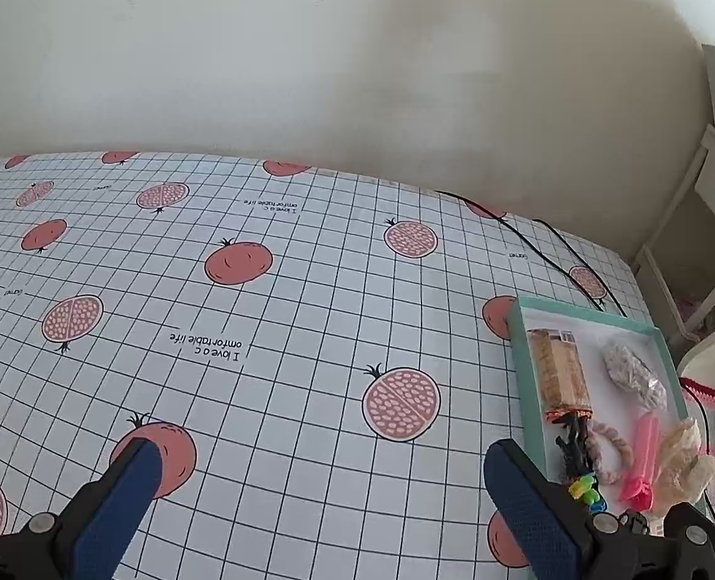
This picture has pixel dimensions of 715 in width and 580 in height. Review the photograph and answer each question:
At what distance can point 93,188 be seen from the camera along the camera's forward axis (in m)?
0.458

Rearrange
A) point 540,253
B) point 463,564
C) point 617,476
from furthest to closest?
point 540,253
point 617,476
point 463,564

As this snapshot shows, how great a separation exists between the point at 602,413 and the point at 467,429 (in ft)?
0.535

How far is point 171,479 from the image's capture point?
0.746ft

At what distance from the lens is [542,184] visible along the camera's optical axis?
0.573 meters

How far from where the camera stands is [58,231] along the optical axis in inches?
15.34

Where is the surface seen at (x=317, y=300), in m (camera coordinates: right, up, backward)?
(-0.038, -0.010, -0.366)

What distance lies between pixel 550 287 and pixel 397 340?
0.233 metres

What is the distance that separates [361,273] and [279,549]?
0.274 m

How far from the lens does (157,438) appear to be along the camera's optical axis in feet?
0.808

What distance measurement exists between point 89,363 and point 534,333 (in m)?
0.429

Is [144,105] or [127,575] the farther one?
[144,105]

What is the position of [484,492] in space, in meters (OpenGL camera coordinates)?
(0.103, -0.154, -0.258)

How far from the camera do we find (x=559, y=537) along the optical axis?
61 mm

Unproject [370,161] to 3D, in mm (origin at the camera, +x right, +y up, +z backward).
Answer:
(24, 209, -598)

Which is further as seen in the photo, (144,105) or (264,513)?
(144,105)

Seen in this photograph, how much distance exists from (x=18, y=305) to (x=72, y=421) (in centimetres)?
18.1

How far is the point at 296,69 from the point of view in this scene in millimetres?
503

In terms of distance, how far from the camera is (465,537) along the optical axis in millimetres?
231

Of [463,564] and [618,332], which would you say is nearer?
[463,564]

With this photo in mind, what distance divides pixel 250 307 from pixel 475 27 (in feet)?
1.552

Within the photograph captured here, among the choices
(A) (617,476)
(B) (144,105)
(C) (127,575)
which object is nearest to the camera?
(C) (127,575)

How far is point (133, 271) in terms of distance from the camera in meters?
0.357
